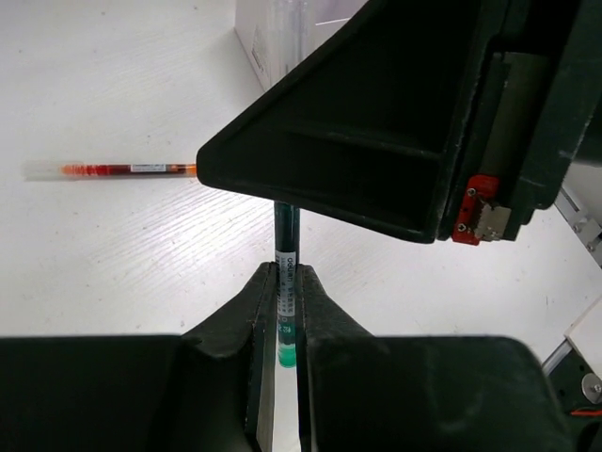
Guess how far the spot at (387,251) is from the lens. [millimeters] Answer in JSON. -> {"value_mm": 378}
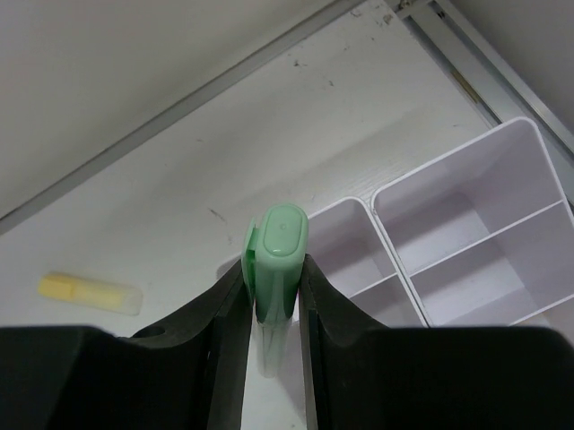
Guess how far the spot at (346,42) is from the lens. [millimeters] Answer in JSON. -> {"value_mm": 364}
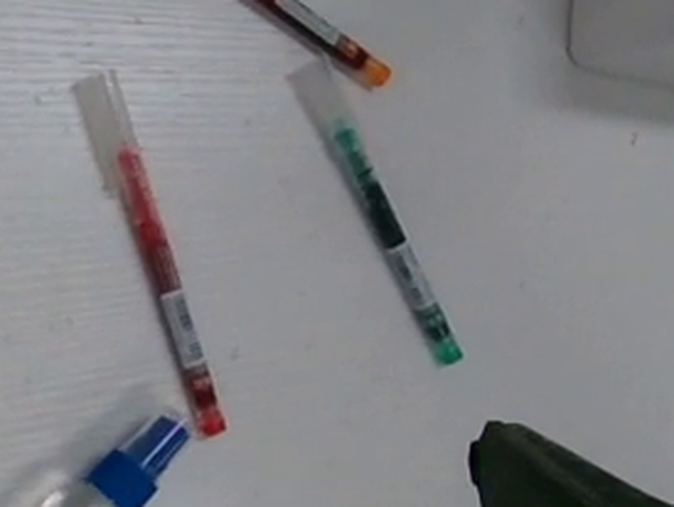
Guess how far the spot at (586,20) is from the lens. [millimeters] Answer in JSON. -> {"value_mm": 458}
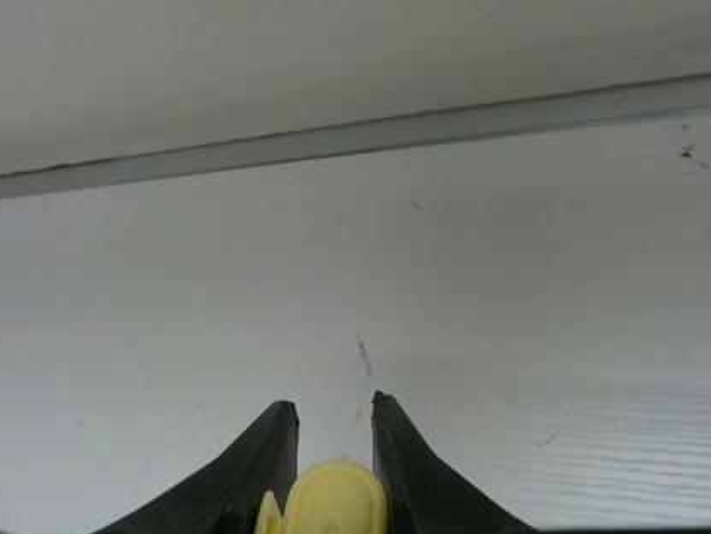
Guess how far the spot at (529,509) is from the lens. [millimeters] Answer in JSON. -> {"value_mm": 274}
